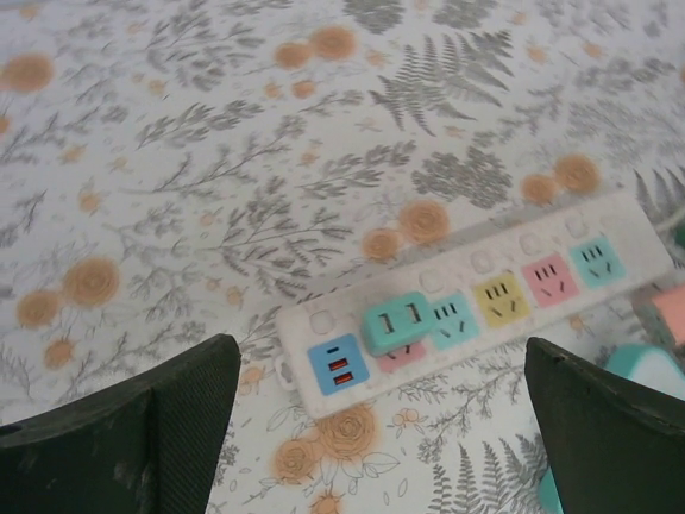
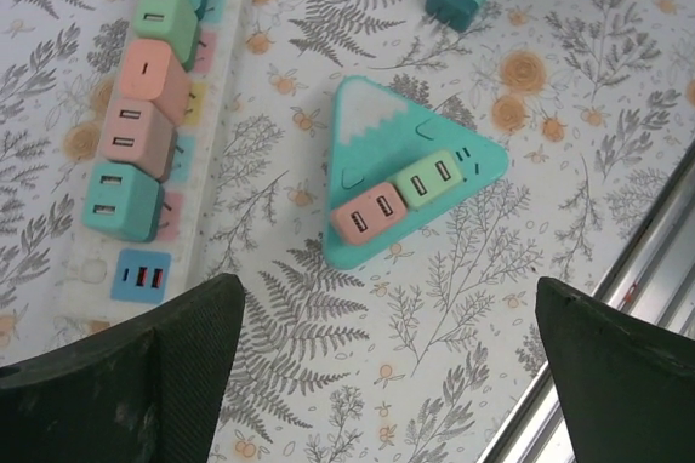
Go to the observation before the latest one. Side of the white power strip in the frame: right.
